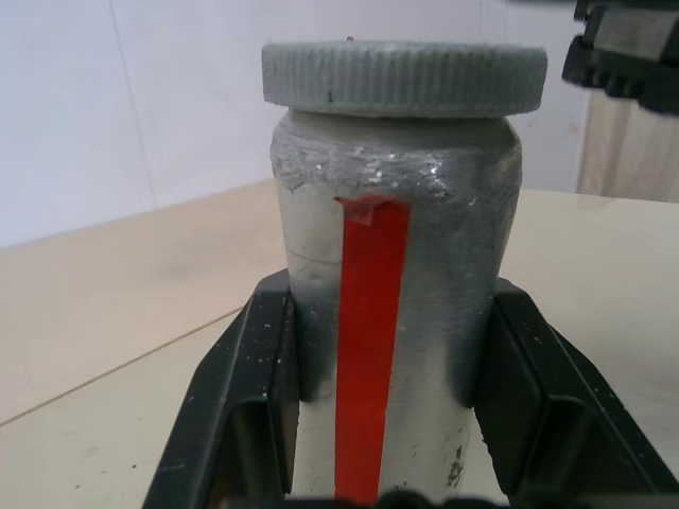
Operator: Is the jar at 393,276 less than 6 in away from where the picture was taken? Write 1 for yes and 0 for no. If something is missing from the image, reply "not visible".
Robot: 1
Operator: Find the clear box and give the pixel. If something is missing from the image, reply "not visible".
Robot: not visible
